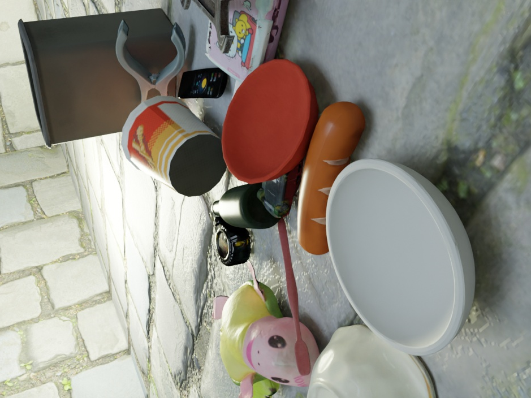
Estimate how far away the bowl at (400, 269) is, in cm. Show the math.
Edge pixels: (367, 159), (432, 354)
Actual span ≈ 15.5 cm
Span in pixels = sqrt((432 - 367)^2 + (354 - 159)^2) = 206 px
Focal length ≈ 520 px
Depth = focal length * actual span / span in pixels = 520 * 15.5 / 206 = 39.1 cm
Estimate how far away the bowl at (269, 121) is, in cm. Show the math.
Edge pixels: (271, 60), (271, 180)
Actual span ≈ 11.7 cm
Span in pixels = 180 - 60 = 120 px
Depth = focal length * actual span / span in pixels = 520 * 11.7 / 120 = 50.7 cm
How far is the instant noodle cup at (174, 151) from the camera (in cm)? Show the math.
Edge pixels: (133, 110), (213, 187)
Actual span ≈ 16.1 cm
Span in pixels = sqrt((213 - 133)^2 + (187 - 110)^2) = 111 px
Depth = focal length * actual span / span in pixels = 520 * 16.1 / 111 = 75.4 cm
